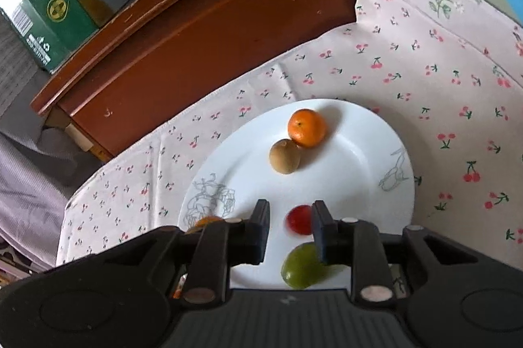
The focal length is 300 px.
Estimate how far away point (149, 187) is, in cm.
34.0
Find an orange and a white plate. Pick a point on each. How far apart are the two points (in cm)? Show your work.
Orange: pixel (306, 126), depth ~ 24.8 cm
White plate: pixel (359, 170), depth ~ 22.6 cm
Difference across the image ~ 5.3 cm
Depth difference = 24.8 - 22.6 = 2.2 cm
Distance = sqrt(difference across the image**2 + depth difference**2) = sqrt(5.3**2 + 2.2**2) = 5.7 cm
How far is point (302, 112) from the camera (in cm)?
25.3
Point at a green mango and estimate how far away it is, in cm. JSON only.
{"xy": [301, 270], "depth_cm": 17.3}
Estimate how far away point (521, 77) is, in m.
0.15
